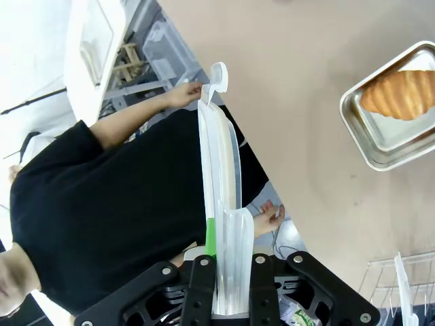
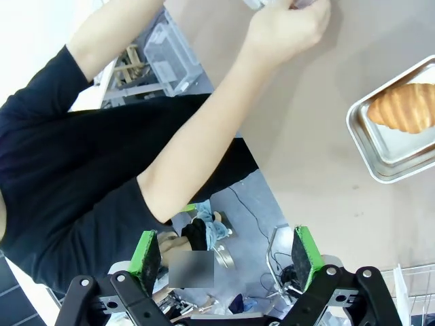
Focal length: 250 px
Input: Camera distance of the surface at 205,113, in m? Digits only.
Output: 0.312
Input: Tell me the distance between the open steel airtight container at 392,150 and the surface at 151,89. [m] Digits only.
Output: 1.862
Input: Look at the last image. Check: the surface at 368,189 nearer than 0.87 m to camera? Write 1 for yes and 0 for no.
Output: 1
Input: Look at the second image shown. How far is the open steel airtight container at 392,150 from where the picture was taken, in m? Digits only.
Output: 0.318
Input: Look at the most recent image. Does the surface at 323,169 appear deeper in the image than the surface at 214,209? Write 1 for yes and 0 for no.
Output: 0
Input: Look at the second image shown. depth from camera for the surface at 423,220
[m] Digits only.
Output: 0.307
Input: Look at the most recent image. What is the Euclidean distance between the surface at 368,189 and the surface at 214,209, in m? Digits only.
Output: 1.905
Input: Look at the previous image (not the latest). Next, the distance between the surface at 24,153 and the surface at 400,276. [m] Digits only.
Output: 3.379
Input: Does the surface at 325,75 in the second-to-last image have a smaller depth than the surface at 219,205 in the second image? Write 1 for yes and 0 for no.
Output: 1
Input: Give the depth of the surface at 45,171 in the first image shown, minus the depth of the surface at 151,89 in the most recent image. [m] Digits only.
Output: -1.411
